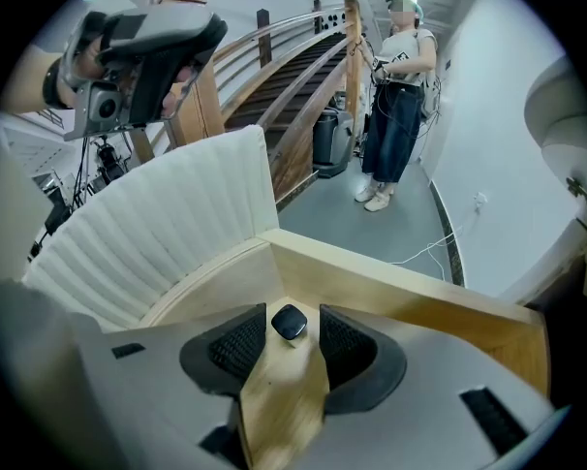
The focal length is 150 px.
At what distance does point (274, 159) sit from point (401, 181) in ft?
5.102

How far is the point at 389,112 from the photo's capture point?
24.00 inches

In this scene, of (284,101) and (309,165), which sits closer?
(284,101)

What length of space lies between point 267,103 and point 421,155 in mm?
2783

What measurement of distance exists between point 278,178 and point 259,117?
0.760 metres

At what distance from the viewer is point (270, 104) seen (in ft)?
3.820

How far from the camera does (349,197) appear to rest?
4.186 feet

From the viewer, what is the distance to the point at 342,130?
50.24 inches

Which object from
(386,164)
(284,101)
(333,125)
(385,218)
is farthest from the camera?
(333,125)

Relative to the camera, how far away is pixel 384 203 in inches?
42.48

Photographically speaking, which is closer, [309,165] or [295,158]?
[295,158]

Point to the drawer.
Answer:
[402,292]

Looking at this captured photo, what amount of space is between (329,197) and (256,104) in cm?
133.5

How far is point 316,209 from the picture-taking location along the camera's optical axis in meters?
1.171

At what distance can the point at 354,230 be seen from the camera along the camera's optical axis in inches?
38.82

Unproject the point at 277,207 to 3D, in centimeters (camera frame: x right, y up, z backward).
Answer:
(-12.6, 21.3, -112.8)

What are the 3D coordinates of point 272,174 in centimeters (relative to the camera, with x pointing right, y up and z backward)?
(-14.3, 41.1, -95.2)

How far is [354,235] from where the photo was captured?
0.948 meters
